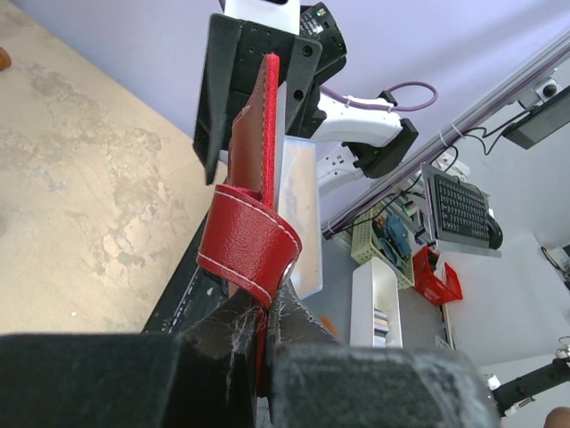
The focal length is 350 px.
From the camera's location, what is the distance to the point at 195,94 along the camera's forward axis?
0.862 metres

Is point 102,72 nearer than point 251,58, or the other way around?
point 251,58

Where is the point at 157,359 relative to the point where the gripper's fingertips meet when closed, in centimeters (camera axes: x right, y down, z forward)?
(-0.4, -1.2, -11.7)

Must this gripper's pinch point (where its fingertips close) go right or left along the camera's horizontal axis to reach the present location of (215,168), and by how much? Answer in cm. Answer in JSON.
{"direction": "left", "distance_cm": 4.0}

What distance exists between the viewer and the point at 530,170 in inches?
95.12

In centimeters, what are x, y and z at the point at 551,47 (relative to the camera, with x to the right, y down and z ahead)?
(50.9, -32.8, 66.5)

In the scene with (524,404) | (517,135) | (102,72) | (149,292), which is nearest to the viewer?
(149,292)

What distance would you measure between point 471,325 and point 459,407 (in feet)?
10.975

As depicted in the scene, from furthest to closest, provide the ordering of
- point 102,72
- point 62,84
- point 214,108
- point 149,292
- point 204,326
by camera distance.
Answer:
point 102,72 → point 62,84 → point 149,292 → point 214,108 → point 204,326

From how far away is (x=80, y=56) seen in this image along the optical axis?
79.6 cm

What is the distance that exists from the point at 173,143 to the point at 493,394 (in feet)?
3.432

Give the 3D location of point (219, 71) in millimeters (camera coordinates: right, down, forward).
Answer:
(-49, -101, 240)

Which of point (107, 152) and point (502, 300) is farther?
point (502, 300)

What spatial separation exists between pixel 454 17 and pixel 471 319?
111.82 inches

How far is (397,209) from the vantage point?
4.787ft

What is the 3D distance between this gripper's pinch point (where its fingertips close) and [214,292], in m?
0.554

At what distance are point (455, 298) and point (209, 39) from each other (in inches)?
132.80

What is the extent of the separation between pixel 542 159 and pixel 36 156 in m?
2.809

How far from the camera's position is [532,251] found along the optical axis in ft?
9.160

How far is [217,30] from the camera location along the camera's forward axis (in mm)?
240

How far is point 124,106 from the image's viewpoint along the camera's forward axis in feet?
2.620

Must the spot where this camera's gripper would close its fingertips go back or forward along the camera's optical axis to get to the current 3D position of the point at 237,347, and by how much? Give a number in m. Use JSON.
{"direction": "back", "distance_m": 0.081}

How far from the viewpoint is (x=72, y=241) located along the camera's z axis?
1.807 ft

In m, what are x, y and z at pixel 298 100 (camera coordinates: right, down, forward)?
(0.007, -0.087, 0.258)

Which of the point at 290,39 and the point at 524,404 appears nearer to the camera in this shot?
the point at 290,39

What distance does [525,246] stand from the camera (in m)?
2.859

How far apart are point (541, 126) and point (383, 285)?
1.715ft
